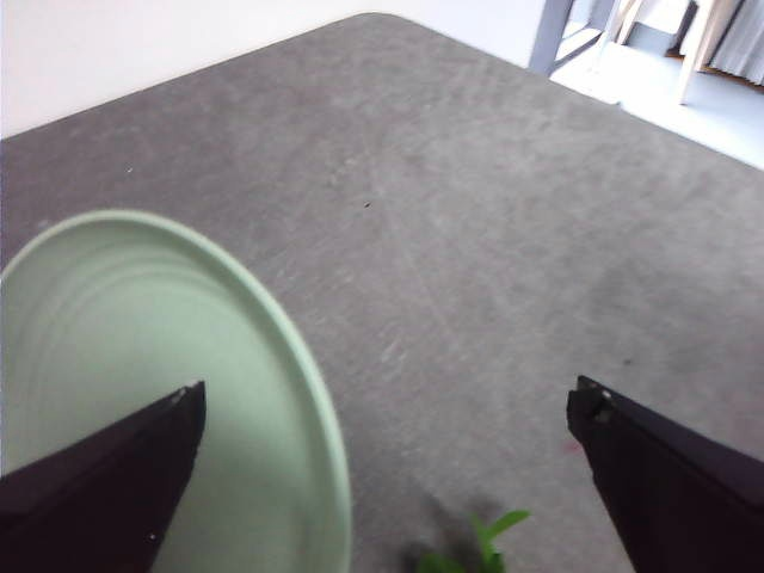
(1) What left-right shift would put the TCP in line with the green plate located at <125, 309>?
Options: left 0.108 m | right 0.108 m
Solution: left 0.108 m
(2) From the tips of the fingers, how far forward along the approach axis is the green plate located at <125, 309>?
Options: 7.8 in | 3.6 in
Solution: 3.6 in
